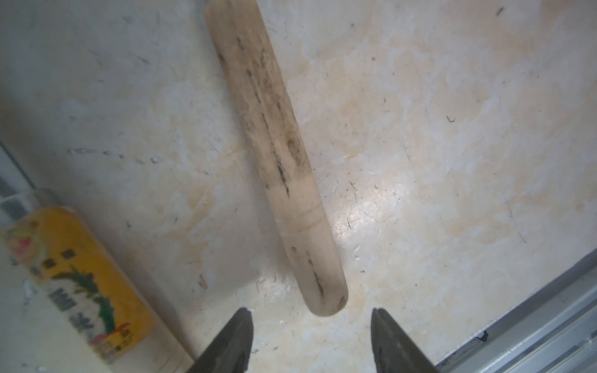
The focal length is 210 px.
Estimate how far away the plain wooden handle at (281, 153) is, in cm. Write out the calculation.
True size ≈ 2.0 cm
Edge pixels: (256, 162), (304, 146)
Size in pixels = sqrt((304 - 256)^2 + (162 - 146)^2) = 51 px
Distance = focal length * true size / size in pixels = 210 * 2.0 / 51 = 8.2 cm
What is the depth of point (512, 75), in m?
0.110
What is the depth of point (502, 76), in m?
0.109
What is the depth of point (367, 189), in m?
0.111
